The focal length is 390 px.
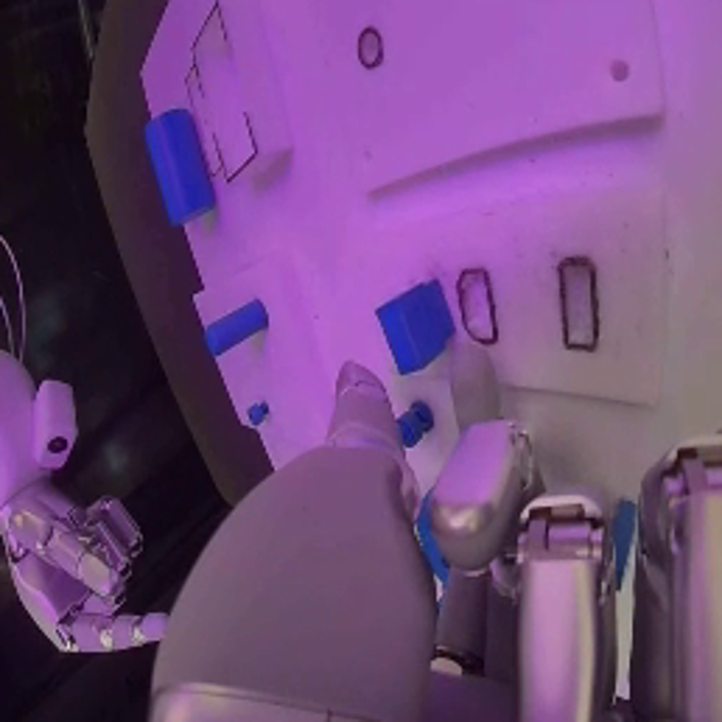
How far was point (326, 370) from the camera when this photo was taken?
0.752 feet

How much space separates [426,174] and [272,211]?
0.10 metres

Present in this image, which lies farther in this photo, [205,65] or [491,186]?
[205,65]

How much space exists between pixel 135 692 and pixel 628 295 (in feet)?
3.17

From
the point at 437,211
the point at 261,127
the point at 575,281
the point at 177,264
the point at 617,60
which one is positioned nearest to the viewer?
the point at 617,60

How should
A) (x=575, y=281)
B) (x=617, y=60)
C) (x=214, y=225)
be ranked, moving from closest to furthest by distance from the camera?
(x=617, y=60) < (x=575, y=281) < (x=214, y=225)

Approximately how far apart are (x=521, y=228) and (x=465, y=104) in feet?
0.12

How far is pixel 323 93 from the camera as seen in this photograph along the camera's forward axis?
0.519 feet

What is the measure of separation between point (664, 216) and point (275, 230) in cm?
18.9

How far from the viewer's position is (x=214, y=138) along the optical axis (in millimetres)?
206

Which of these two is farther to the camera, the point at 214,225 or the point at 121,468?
the point at 121,468

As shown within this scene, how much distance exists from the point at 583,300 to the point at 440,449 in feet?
0.33

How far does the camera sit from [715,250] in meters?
0.08

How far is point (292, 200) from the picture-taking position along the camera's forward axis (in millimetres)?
197

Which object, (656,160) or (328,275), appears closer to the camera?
(656,160)

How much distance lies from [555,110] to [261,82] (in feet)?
0.45

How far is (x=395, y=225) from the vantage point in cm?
15.4

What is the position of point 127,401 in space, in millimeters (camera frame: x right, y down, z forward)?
(-663, 65, 983)

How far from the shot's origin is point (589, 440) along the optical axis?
0.12 m

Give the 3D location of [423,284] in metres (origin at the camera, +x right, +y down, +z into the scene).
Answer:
(0.023, -0.023, 0.140)

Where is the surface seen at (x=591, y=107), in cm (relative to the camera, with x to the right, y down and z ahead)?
(5.9, -5.9, 8.5)

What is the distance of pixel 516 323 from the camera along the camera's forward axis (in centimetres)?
12.4

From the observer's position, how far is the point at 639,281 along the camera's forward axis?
9.1 centimetres
